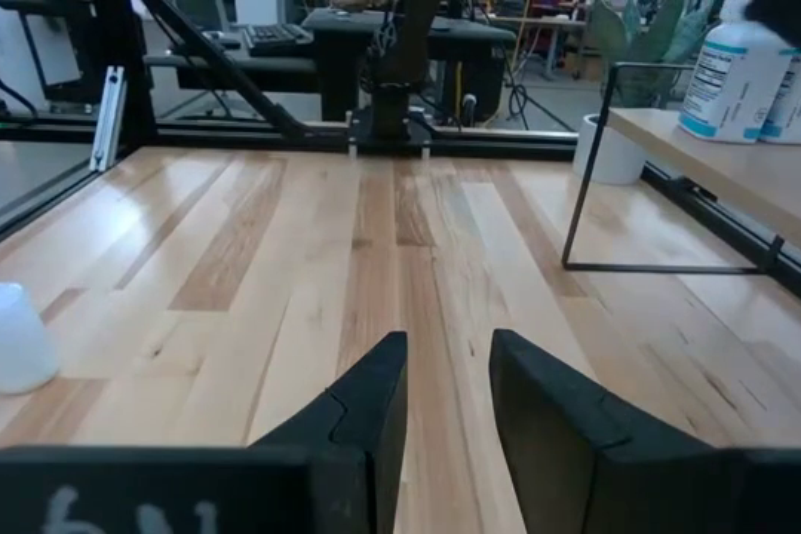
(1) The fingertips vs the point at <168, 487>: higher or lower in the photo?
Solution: Higher
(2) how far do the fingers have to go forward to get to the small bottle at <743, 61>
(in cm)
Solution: Roughly 21.1 centimeters
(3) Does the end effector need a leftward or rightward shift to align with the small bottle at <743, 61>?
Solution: Right
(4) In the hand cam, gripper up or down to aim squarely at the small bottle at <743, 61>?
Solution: Up
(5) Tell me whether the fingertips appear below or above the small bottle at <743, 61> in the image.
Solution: Below
